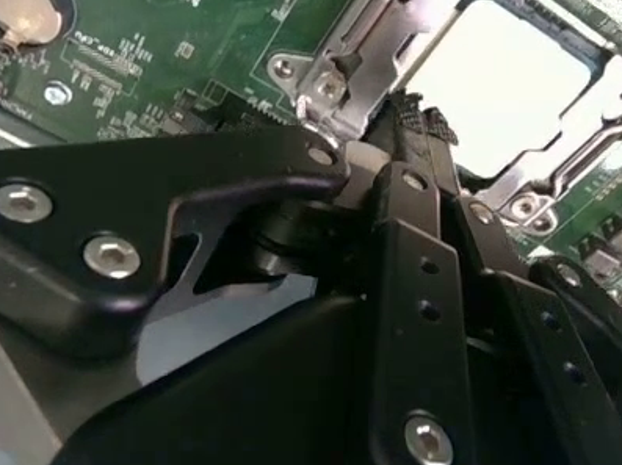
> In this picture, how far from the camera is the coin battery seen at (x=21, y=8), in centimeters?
About 16.5 cm.
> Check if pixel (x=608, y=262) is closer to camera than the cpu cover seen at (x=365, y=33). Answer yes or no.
No.
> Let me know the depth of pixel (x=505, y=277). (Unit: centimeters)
About 9.9 cm.
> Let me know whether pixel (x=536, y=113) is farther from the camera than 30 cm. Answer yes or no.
No.
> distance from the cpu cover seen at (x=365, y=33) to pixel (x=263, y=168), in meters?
About 0.071 m.
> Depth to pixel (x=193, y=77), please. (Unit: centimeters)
About 17.7 cm.
